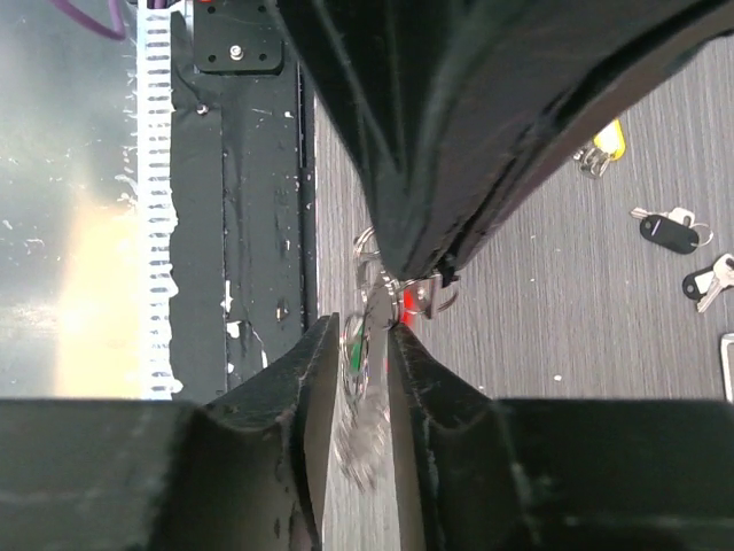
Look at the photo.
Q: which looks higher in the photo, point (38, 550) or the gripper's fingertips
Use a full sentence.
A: The gripper's fingertips are higher in the photo.
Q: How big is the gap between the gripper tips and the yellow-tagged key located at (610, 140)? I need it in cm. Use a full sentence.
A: The separation between the fingertips and the yellow-tagged key located at (610, 140) measures 31.6 centimeters.
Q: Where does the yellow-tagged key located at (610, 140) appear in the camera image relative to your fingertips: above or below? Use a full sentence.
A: In the camera image, the yellow-tagged key located at (610, 140) is above the fingertips.
